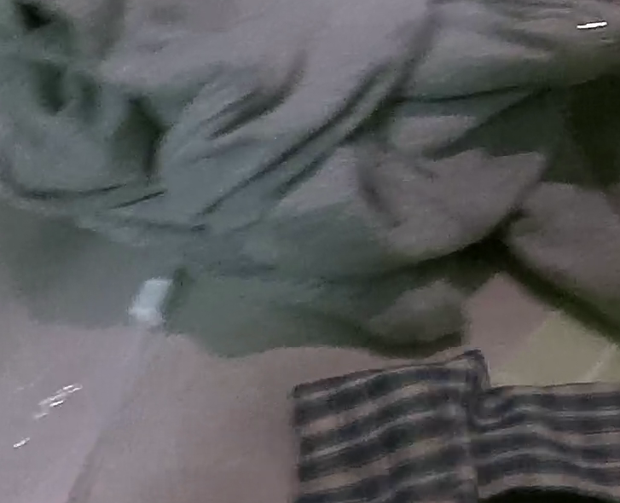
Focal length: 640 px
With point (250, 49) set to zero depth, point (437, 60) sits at 3 cm.
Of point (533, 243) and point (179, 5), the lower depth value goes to point (179, 5).
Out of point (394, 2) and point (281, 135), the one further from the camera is point (394, 2).
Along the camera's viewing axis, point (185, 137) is 16 cm out.
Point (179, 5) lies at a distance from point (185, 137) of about 4 cm.
